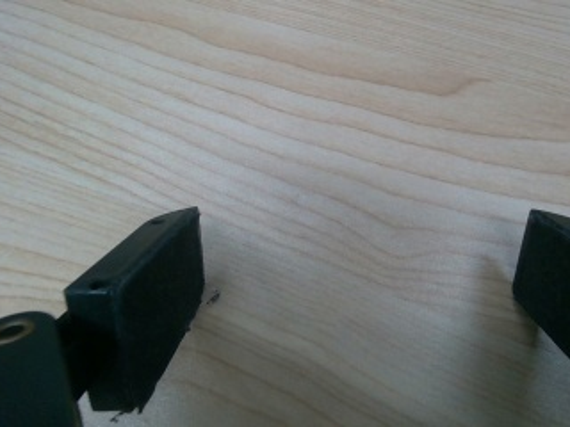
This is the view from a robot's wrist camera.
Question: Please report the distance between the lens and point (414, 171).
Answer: approx. 114 millimeters

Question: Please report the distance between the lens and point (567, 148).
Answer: approx. 113 millimeters

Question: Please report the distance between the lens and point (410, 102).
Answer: approx. 127 millimeters

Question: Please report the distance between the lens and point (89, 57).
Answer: approx. 151 millimeters

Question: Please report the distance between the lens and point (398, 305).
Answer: approx. 97 millimeters

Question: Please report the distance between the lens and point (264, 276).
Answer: approx. 105 millimeters

